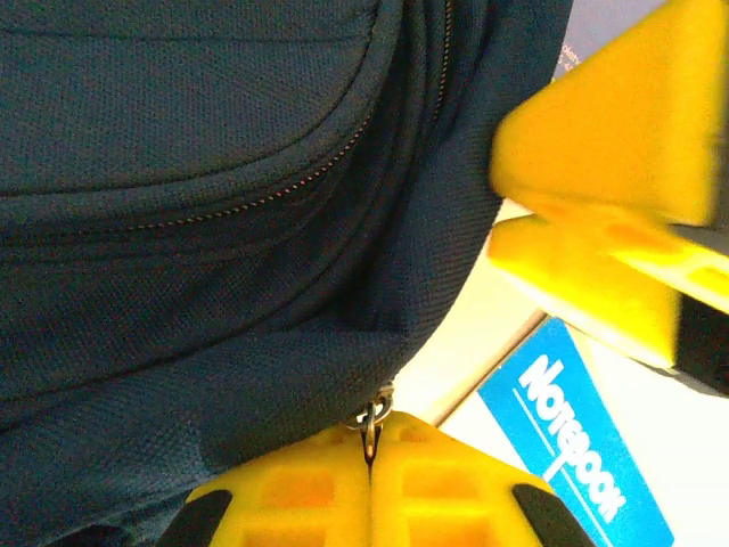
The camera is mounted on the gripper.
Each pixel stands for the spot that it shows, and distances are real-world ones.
Let me check the distance from the point at (522, 280) to the point at (710, 285). Round it. Answer: around 8 centimetres
Could you check which is nearer to the camera, the point at (644, 23) or the point at (533, 323)? Answer: the point at (644, 23)
What's the distance from my viewpoint to the point at (710, 285)? Round it. Answer: around 7 centimetres
Could you tell me how far apart the point at (547, 161) and the point at (582, 483) really are? Round it. Answer: around 25 centimetres
Which is closer: the point at (582, 483), the point at (522, 280)? Answer: the point at (522, 280)
What distance separates the point at (519, 256) from the camera? Round it. Answer: around 14 centimetres
